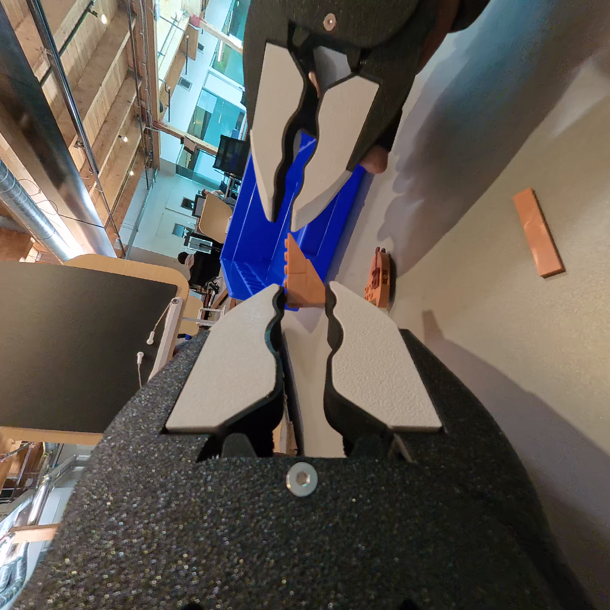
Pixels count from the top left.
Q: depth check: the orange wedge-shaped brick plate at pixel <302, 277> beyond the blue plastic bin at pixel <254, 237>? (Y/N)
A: N
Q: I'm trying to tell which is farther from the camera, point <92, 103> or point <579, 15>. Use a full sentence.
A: For point <92, 103> versus point <579, 15>, the deeper object is point <92, 103>.
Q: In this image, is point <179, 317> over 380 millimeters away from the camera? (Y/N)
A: Y
